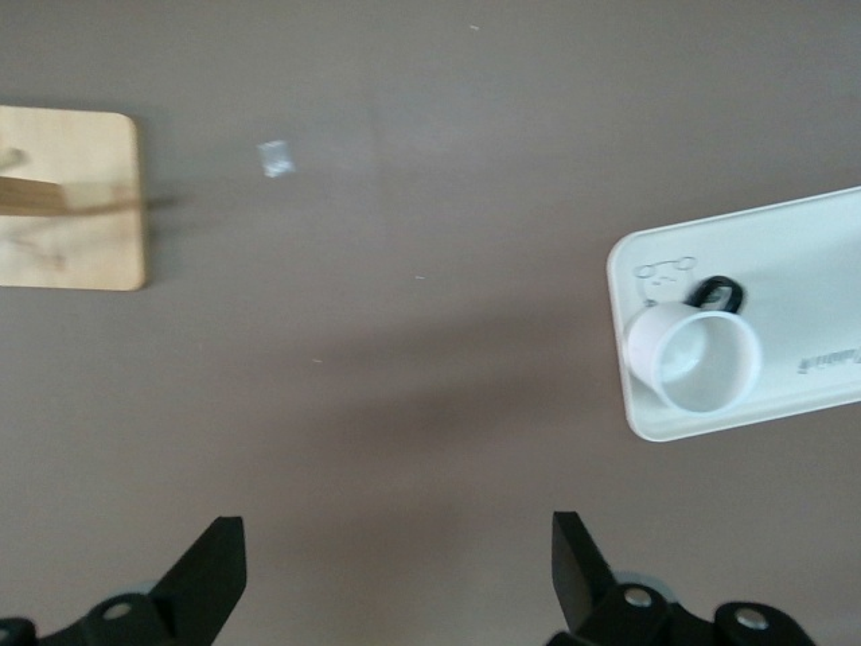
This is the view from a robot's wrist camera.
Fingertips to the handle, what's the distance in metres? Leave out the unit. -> 0.444
